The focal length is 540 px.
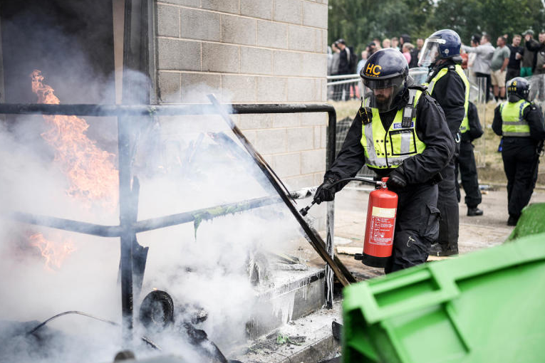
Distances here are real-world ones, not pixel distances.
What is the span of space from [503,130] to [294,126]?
375 cm

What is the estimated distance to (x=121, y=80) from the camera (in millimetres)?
4679

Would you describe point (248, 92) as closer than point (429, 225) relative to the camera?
No

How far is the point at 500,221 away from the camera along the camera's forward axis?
25.9ft

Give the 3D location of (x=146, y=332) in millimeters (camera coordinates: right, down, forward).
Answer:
(-712, 855, 3006)

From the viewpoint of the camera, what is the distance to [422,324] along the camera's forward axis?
57.5 inches

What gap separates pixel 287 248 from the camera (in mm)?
5170

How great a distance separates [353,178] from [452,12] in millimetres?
57945

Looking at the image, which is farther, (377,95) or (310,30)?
(310,30)

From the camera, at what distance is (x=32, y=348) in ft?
8.72

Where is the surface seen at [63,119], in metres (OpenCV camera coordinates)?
(-1.56, -0.47, 3.98)

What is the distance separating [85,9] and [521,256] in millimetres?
4052

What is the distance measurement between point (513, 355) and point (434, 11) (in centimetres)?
5983

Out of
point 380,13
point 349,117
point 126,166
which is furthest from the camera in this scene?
point 380,13

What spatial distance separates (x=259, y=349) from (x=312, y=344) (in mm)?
372

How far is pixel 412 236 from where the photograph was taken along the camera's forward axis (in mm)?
3781

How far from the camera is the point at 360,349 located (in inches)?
60.3

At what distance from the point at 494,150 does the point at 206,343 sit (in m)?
12.0

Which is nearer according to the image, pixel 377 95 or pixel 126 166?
pixel 126 166

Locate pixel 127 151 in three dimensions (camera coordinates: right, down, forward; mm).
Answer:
(-684, -142, 2509)

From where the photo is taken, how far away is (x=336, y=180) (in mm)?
3898

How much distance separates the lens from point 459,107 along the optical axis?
5.61 meters

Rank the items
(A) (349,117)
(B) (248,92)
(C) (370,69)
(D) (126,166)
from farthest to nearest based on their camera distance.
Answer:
(A) (349,117), (B) (248,92), (C) (370,69), (D) (126,166)
